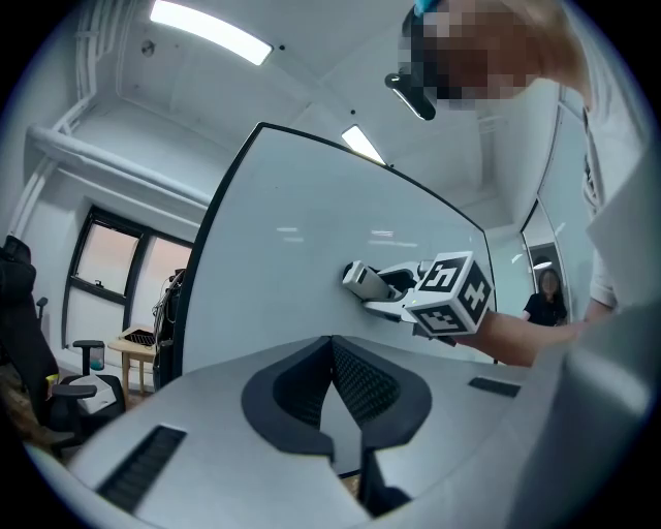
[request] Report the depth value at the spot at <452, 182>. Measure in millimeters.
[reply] 2033 millimeters.
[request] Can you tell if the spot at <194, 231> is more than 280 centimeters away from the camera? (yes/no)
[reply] No.
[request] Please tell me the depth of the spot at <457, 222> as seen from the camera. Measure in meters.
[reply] 0.561 meters.
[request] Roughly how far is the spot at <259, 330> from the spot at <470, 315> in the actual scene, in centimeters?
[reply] 28.6 centimeters.
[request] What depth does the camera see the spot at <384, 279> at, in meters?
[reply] 0.295 meters.
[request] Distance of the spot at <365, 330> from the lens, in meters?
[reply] 0.298 meters.
